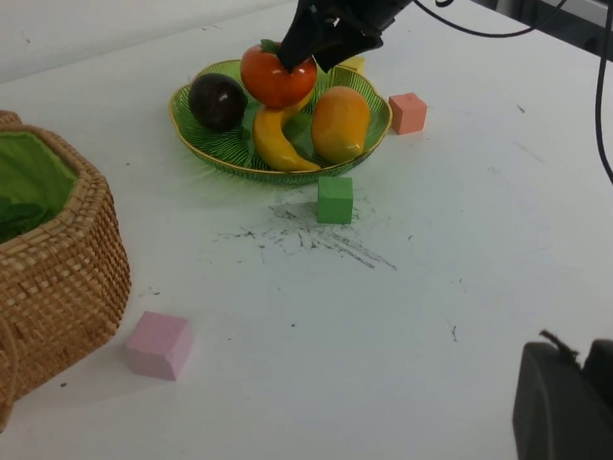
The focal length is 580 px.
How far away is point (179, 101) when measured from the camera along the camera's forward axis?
669 millimetres

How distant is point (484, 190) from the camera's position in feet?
2.042

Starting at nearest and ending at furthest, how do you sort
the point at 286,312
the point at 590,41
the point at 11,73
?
1. the point at 286,312
2. the point at 11,73
3. the point at 590,41

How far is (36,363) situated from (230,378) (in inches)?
5.40

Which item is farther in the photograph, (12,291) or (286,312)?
(286,312)

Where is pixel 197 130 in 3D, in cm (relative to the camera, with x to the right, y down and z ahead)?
(-12.3, -11.3, 66.7)

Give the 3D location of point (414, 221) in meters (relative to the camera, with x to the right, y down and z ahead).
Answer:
(0.110, -0.009, 0.584)

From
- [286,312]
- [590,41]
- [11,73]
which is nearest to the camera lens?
[286,312]

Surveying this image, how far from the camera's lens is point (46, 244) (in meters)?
0.390

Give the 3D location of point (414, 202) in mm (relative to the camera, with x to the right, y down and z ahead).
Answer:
(114, -29, 605)

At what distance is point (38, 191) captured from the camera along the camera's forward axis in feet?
1.631

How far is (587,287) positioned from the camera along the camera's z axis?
20.32 inches

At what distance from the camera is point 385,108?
673mm

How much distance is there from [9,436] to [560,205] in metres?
0.541

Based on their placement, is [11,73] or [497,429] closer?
[497,429]

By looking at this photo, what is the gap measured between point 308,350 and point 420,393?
9.6cm

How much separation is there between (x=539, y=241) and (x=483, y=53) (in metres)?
0.423

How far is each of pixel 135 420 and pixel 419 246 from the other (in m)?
0.294

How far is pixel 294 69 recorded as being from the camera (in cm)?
61.0

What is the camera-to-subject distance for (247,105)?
2.225 ft

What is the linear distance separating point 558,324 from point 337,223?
0.227 m

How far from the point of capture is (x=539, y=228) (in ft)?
1.898

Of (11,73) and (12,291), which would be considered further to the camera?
(11,73)
